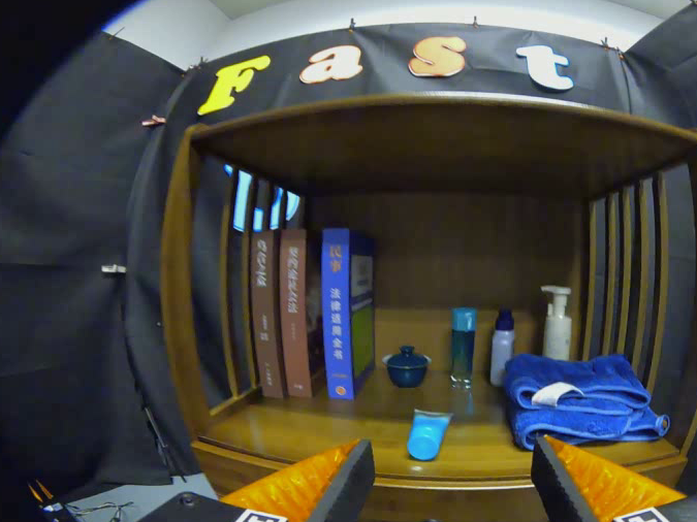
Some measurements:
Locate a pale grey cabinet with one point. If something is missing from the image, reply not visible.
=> not visible
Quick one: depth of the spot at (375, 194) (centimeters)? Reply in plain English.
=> The range from the camera to the spot at (375, 194) is 62.8 cm.
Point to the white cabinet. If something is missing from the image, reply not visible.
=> not visible
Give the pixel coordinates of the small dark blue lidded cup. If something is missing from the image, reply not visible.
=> (407, 365)
